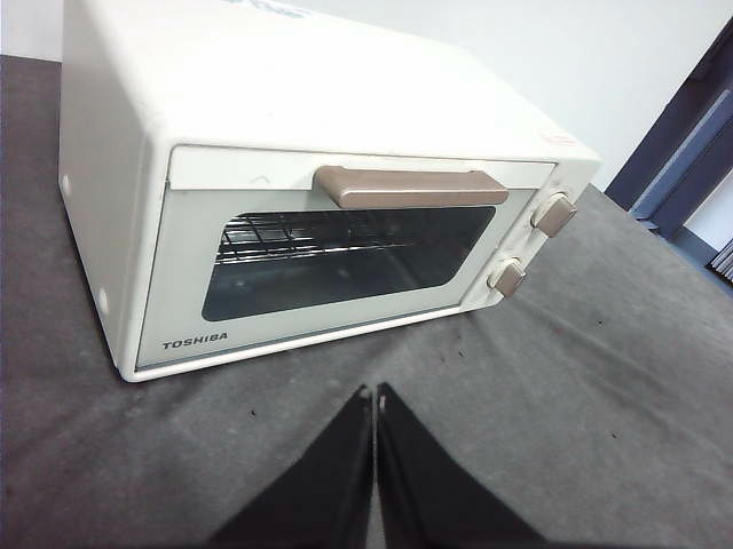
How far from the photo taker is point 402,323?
0.468m

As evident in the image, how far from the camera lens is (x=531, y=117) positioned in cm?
44.6

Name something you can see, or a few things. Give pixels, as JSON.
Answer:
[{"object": "oven", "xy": [333, 217]}]

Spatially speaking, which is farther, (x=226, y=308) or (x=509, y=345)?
(x=509, y=345)

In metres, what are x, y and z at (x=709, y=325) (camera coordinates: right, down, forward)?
(0.489, 0.074, 0.764)

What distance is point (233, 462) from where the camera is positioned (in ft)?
1.110

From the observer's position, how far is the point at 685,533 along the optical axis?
0.444 metres

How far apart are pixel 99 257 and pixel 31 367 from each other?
85 millimetres

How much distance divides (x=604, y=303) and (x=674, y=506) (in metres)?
0.286

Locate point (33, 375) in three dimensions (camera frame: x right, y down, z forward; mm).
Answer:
(-216, 64, 331)

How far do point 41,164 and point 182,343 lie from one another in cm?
27.8

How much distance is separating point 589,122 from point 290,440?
1.282m

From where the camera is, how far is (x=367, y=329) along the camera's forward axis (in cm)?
44.1

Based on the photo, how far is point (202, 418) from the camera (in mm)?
353

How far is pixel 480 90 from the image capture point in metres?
0.446

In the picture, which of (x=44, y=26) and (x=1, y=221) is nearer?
(x=1, y=221)

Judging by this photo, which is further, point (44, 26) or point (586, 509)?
point (44, 26)

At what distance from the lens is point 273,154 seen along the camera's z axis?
25.5cm
